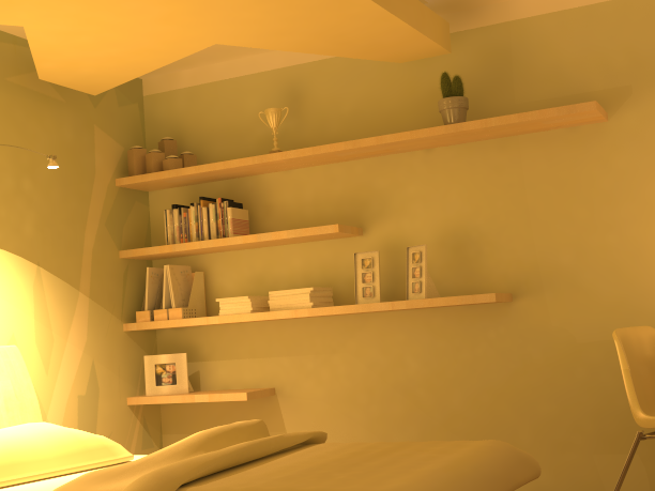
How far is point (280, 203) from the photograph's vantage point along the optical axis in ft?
16.8

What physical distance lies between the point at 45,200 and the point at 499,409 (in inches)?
96.6

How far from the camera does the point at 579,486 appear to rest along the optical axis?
438 centimetres

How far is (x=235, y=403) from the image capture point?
519 centimetres

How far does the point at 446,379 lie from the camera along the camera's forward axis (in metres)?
4.68

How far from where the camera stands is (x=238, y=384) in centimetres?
519

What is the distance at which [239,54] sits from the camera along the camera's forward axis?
5210mm

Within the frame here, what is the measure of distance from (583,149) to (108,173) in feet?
8.25

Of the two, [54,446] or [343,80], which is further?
[343,80]

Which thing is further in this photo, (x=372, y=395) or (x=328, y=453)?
(x=372, y=395)

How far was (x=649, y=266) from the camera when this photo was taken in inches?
169

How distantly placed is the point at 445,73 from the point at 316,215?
3.39ft

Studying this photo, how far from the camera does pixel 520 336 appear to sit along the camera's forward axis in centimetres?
453

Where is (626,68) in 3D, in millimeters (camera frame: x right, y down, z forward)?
(1382, -815, 4384)

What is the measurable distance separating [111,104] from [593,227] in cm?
268

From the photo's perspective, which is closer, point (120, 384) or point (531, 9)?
point (531, 9)

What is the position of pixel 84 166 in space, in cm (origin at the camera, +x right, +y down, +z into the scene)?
(-128, -42, 502)

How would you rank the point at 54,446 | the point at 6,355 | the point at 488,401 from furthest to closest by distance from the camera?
1. the point at 488,401
2. the point at 6,355
3. the point at 54,446

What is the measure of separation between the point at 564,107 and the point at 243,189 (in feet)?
6.11

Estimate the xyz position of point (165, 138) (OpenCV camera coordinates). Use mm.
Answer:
(-907, -598, 5324)

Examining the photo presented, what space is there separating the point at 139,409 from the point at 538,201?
2431 millimetres

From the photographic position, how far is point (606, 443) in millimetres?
4334

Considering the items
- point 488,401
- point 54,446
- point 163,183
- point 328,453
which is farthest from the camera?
point 163,183
